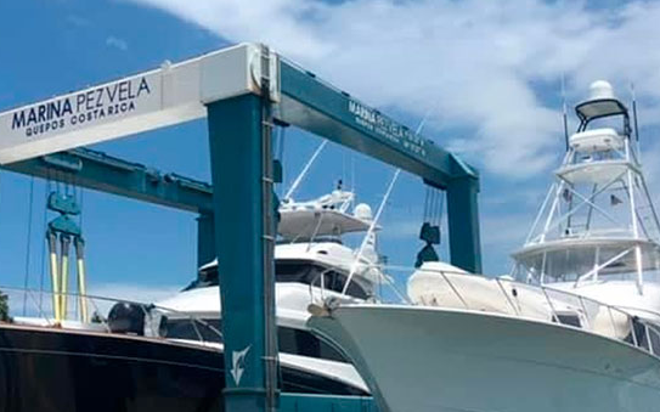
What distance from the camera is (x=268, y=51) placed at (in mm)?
13401

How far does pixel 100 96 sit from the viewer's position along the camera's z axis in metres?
14.4

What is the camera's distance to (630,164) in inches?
694

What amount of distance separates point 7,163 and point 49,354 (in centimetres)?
468

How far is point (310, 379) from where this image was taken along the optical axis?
1566cm

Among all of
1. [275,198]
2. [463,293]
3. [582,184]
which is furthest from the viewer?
[582,184]

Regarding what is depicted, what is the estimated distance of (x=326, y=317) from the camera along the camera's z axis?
10931mm

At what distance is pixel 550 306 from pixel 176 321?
6.68m

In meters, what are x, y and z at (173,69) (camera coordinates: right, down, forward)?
(-2.30, -2.00, 13.83)

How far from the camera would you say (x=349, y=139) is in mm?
15605

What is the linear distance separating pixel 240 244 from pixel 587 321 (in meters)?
4.71

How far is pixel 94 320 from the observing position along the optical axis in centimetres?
1509

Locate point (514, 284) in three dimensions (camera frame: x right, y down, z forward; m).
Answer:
(2.23, 0.96, 11.83)

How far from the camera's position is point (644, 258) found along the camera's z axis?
16967 mm

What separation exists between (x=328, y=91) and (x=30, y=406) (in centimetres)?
646

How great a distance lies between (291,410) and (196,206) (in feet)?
25.3

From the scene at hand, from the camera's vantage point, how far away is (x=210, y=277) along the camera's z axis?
18.8 metres

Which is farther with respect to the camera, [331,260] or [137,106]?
[331,260]

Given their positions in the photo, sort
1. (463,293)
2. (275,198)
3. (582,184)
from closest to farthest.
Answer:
(463,293), (275,198), (582,184)

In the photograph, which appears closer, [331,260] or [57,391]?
[57,391]

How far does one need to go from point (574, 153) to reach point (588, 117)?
2.51ft

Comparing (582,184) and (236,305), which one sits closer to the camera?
(236,305)

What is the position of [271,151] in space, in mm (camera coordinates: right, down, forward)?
(-832, -776, 13488)
